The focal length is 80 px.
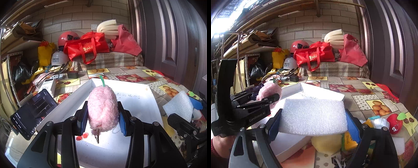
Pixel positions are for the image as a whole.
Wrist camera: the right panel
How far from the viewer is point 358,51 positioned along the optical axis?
2.018ft

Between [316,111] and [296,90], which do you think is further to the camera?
[296,90]

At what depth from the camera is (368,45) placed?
63.5 centimetres

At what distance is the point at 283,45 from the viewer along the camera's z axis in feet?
3.347

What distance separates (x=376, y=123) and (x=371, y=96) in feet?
0.846

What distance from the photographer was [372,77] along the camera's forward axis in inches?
26.13

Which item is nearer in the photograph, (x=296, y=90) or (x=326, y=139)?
(x=326, y=139)

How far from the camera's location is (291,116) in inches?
3.82

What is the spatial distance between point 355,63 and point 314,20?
0.844m

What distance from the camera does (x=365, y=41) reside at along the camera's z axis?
2.148ft

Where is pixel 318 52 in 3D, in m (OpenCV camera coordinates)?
(0.045, -0.322, 0.679)

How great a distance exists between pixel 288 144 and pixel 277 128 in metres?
0.101

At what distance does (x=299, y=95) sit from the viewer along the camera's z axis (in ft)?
1.214

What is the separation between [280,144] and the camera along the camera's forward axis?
0.136 metres

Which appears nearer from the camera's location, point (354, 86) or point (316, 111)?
point (316, 111)

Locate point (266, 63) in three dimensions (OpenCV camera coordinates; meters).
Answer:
(-0.640, -0.338, 0.929)

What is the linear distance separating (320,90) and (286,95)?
16.1 cm

